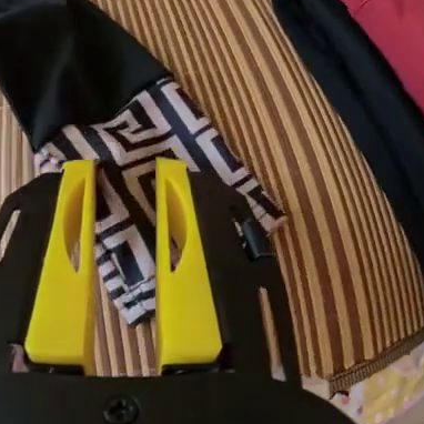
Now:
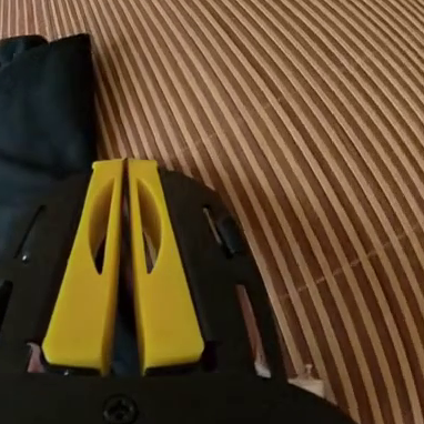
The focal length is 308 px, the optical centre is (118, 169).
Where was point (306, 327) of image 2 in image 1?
out of view
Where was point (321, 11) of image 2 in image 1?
out of view
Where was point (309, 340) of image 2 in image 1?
out of view
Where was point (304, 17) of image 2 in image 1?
out of view
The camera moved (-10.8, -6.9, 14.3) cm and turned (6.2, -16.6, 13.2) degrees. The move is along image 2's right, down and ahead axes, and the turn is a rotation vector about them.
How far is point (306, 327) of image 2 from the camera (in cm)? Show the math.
In image 1: out of view, so can't triangulate
Estimated depth ≈ 10.7 cm
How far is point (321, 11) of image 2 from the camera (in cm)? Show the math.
In image 1: out of view, so can't triangulate
Estimated depth ≈ 16.2 cm
